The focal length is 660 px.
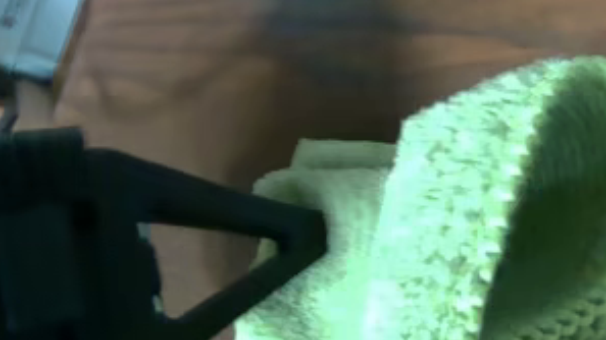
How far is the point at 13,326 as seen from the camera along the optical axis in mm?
160

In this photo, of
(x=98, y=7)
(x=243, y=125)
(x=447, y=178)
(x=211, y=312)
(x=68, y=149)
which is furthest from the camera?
(x=98, y=7)

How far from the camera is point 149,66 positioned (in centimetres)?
33.8

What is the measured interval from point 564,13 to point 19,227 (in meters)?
0.15

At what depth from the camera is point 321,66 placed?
252 millimetres

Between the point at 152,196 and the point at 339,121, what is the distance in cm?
7.5

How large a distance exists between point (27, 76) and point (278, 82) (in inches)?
3.81

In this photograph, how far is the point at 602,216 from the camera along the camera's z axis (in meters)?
0.11

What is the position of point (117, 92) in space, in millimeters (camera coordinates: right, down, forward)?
(-92, -39, 355)

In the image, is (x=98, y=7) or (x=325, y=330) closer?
(x=325, y=330)

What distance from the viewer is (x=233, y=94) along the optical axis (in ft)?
0.94

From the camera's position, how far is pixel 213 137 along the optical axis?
0.954 ft

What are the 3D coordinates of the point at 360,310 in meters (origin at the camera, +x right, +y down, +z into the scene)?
(0.018, 0.044, 0.205)

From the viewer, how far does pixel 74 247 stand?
0.576 feet

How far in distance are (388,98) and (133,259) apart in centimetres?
9.7

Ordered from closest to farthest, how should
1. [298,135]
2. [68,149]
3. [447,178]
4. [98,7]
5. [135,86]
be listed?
1. [447,178]
2. [68,149]
3. [298,135]
4. [135,86]
5. [98,7]

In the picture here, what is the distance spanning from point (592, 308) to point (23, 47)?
0.545ft

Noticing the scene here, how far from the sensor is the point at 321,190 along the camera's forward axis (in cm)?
22.7

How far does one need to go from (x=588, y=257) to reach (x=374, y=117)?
5.06 inches

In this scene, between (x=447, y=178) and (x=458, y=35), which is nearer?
(x=447, y=178)

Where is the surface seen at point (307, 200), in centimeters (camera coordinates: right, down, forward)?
(0.2, 1.1, 23.1)

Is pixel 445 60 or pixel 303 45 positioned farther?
pixel 303 45

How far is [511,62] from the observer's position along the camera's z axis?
0.19 metres
